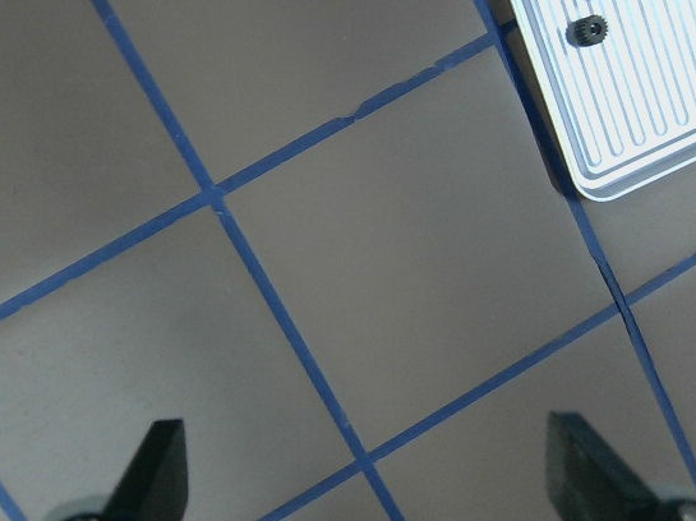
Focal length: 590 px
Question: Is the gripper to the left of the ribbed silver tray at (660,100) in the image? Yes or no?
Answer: Yes.

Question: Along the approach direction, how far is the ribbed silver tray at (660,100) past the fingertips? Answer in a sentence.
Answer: The approach-axis offset between the TCP and the ribbed silver tray at (660,100) is 31.8 cm.

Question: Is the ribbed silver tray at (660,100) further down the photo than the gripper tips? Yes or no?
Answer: No.

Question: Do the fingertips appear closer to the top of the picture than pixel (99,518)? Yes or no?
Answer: Yes.

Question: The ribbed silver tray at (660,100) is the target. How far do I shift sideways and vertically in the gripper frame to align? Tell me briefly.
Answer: Move 25.5 cm right and 11.3 cm up.

